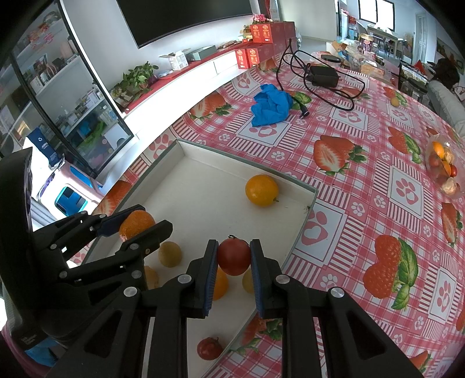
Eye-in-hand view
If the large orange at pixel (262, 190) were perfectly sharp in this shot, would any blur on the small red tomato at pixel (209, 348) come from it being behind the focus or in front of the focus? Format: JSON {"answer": "in front of the focus"}
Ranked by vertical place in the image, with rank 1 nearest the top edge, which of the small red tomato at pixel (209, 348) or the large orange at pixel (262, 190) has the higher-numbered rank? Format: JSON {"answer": "the small red tomato"}
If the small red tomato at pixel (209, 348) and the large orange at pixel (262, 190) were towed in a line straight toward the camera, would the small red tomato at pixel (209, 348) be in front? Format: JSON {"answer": "yes"}
